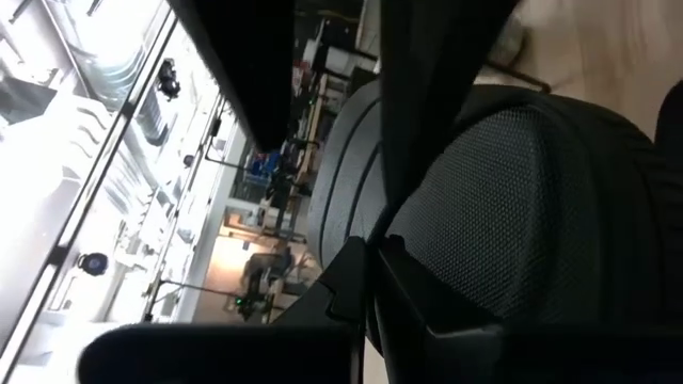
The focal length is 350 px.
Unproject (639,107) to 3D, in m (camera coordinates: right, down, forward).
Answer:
(0.270, -0.080, 0.311)

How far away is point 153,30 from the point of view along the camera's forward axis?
3317 millimetres

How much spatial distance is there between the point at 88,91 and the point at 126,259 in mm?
1721

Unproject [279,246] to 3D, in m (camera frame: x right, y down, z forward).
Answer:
(-0.640, 0.514, 3.418)

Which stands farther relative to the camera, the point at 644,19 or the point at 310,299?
the point at 644,19

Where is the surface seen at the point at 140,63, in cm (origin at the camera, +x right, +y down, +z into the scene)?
(-191.3, -123.7, 321.6)

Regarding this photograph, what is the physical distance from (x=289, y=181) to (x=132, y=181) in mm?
1646

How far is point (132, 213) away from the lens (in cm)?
369.9

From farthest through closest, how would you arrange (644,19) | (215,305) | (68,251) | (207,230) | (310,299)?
(207,230)
(215,305)
(68,251)
(644,19)
(310,299)

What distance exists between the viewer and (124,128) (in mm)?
2847

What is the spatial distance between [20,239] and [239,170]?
2195mm

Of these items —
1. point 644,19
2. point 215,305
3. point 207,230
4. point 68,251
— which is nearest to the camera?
point 644,19

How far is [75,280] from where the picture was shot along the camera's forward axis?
3.397 meters

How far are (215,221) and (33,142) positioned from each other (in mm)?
1908

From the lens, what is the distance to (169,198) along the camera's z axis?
152.53 inches

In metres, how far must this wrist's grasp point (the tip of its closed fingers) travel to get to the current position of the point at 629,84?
0.364

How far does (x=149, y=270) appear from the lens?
3703 mm

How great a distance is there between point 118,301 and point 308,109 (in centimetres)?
286.1

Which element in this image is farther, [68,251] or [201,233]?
[201,233]

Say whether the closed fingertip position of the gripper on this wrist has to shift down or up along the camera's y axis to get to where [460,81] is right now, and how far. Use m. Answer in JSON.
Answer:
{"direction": "up", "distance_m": 0.039}

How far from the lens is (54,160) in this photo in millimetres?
2444

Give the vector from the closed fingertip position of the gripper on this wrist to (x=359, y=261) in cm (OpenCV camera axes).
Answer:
(-0.6, -0.3, -2.4)

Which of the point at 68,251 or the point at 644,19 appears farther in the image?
the point at 68,251

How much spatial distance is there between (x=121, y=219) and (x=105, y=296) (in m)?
0.799

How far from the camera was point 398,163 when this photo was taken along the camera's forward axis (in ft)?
0.246

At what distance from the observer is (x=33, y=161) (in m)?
2.263

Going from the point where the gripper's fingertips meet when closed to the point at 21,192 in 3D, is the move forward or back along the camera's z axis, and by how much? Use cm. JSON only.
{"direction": "forward", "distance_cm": 209.2}
